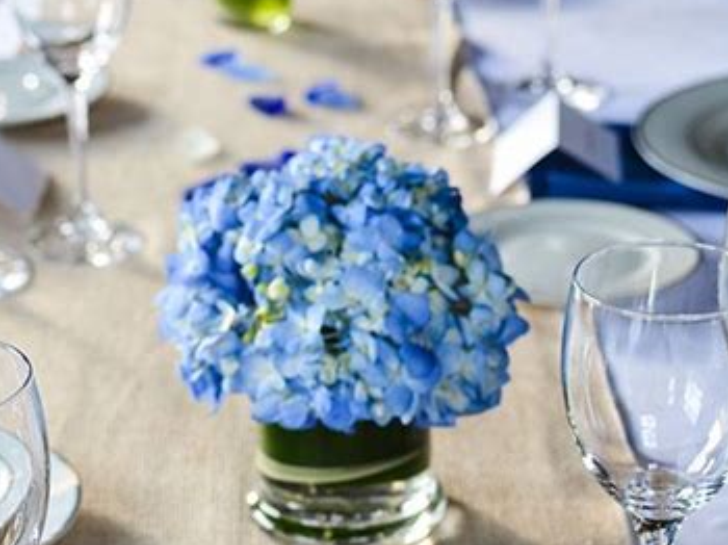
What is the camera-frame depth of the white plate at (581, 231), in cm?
140.6
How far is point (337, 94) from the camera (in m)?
1.752
